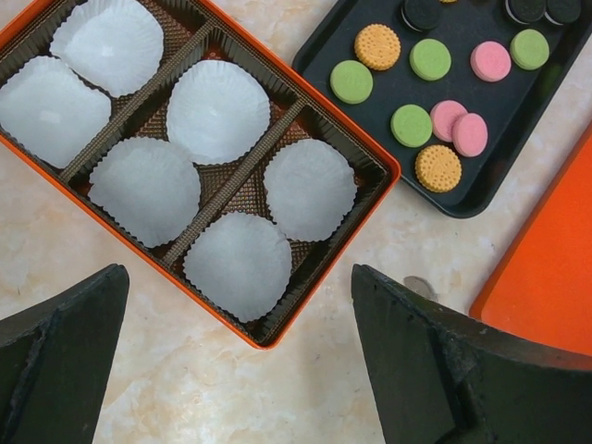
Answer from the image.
<question>Hey, which is nearer the camera, the black tray or the orange box @ x=205, y=36?
[A] the black tray [B] the orange box</question>
<answer>[B]</answer>
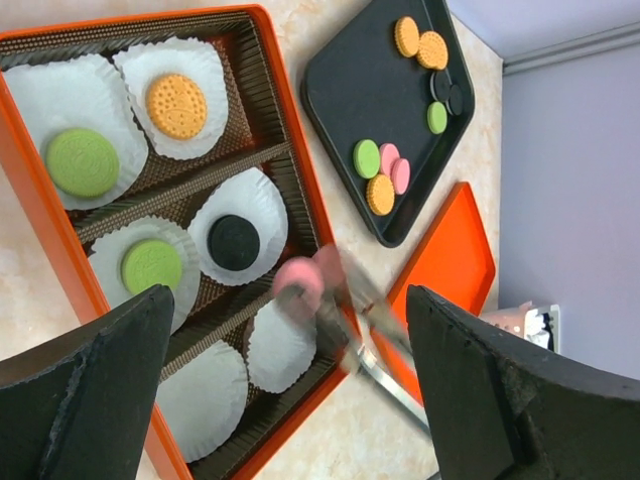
<question>Hey, which is nearer the camera, the pink cookie @ x=400, y=172 or the green cookie @ x=83, y=162?
[A] the green cookie [B] the pink cookie</question>
<answer>[A]</answer>
